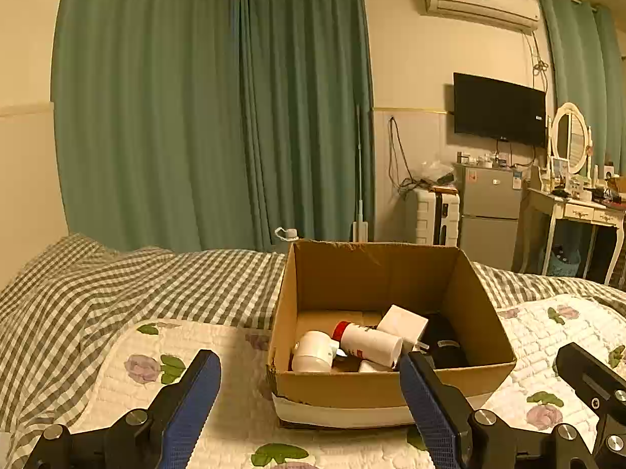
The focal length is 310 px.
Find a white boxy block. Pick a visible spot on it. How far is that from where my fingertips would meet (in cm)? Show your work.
Where the fingertips would meet: at (307, 354), depth: about 13.1 cm
White boxy block: at (402, 322), depth: about 34.9 cm
Forward = object depth - fingertip depth = 34.9 - 13.1 = 21.8 cm
Right of the fingertips: about 11.0 cm
Down from the fingertips: about 2.3 cm
Total distance = sqrt(forward^2 + right^2 + down^2) = sqrt(21.8^2 + 11.0^2 + 2.3^2) = 24.5 cm
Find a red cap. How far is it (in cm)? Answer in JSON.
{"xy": [340, 330], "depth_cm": 34.1}
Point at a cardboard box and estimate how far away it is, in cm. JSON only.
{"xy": [386, 386], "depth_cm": 21.7}
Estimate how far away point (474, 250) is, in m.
1.674
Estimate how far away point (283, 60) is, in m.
1.826
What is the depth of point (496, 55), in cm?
144.4
